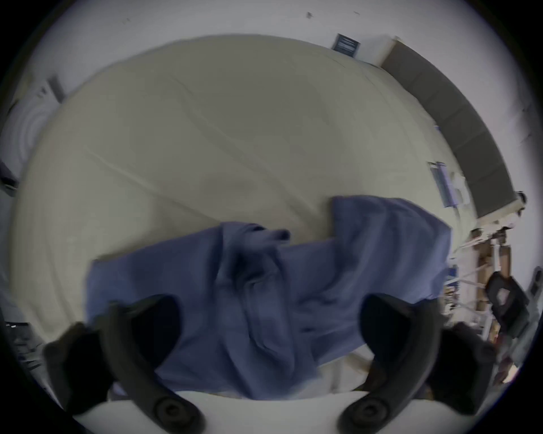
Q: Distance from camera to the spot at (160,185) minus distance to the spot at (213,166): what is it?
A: -2.1 cm
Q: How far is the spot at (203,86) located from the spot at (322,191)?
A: 21.1 cm
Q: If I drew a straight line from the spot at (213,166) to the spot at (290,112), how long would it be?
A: 14.1 cm
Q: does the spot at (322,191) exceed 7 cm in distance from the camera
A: Yes
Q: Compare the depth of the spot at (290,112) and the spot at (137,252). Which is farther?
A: The spot at (290,112)
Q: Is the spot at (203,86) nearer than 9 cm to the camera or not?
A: No
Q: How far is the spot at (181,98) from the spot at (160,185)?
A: 12.4 cm
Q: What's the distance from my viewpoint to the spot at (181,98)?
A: 14.2 cm
